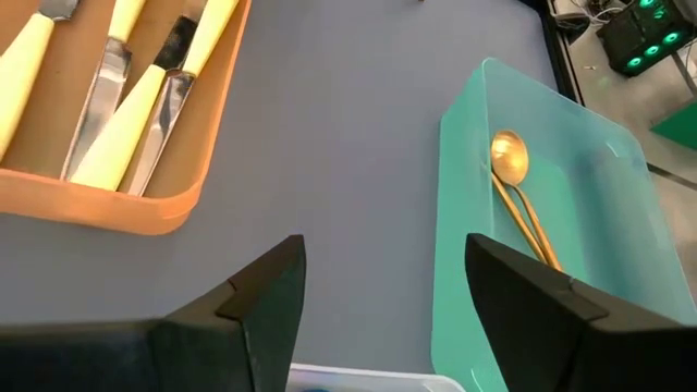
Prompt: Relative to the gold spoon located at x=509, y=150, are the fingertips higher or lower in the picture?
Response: lower

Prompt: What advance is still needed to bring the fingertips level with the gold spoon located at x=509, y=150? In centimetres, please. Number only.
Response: 23.0

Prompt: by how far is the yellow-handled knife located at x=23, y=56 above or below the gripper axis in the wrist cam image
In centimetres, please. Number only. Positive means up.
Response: 6.0

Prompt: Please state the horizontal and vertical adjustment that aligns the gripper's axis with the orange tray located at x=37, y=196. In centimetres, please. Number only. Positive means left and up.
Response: (14.0, 0.5)

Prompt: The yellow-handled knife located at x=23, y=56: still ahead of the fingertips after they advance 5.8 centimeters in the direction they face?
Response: yes

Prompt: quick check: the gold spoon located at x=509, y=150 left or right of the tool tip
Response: right

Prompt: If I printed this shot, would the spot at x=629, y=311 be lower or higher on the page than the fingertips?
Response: lower

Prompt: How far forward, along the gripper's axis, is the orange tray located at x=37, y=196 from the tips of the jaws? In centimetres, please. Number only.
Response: 4.1

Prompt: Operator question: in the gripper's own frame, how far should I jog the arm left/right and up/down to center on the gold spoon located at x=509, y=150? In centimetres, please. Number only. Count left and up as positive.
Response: (-14.0, -2.0)

